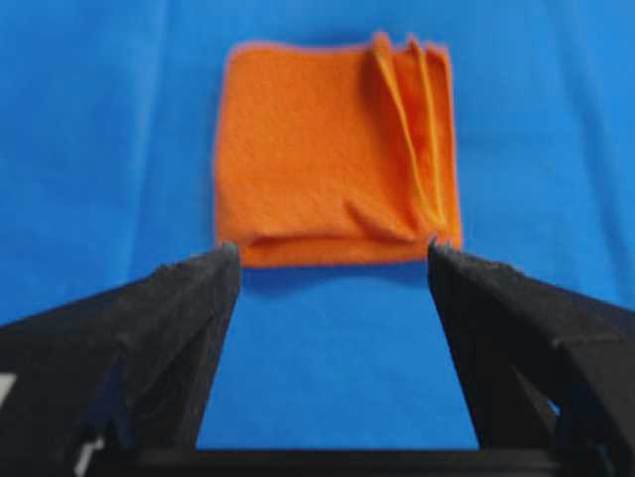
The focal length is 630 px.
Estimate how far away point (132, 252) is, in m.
0.389
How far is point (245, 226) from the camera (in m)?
0.361
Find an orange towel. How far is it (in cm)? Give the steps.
Position in the image: (335, 173)
Opposite edges: (216, 159), (453, 143)
Span in the image = √((453 - 216)² + (159 - 143)²) = 238 px
True span ≈ 14.7 cm
Distance from the camera = focal length · true span / span in the image = 630 · 14.7 / 238 = 38.9 cm
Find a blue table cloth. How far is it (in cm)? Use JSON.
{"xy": [335, 360], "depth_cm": 34.2}
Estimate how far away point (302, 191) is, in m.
0.381
